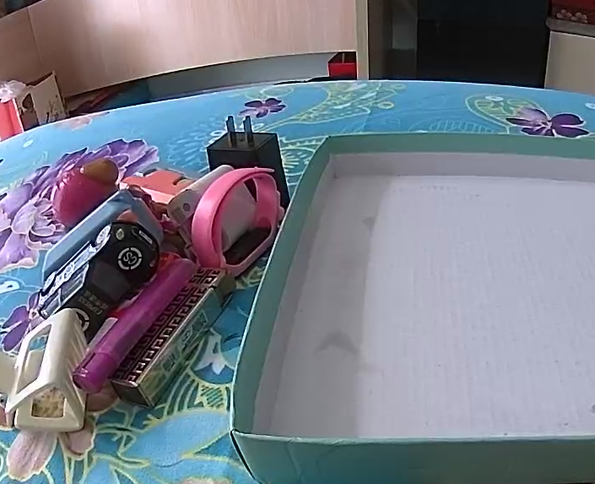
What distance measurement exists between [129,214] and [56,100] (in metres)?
1.480

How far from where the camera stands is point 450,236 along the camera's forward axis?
27.0 cm

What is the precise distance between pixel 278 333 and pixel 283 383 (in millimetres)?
24

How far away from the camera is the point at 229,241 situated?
0.932 feet

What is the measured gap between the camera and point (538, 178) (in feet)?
1.029

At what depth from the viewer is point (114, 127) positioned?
0.535 m

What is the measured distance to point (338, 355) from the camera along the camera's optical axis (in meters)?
0.211

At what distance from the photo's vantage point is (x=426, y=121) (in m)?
0.406

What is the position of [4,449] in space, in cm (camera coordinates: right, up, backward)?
(-14.3, -8.2, -20.2)

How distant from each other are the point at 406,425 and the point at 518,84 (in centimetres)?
128.9

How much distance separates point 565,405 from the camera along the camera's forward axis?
168 mm

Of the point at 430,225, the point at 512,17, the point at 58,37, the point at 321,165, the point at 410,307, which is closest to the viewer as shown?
the point at 410,307

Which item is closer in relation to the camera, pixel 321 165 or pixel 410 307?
pixel 410 307

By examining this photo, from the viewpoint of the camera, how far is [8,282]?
1.065ft

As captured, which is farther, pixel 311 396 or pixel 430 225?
pixel 430 225

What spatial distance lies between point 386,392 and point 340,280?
75mm

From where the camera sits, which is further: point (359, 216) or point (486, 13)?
point (486, 13)

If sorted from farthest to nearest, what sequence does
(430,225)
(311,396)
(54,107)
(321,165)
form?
1. (54,107)
2. (321,165)
3. (430,225)
4. (311,396)

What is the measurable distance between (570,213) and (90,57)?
1.761m

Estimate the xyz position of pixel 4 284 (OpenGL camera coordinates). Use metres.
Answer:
(-0.206, -0.014, -0.322)

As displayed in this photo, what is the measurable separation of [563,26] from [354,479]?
1.416 metres

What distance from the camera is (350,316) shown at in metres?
0.230

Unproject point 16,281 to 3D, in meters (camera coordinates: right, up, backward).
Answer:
(-0.196, -0.013, -0.323)
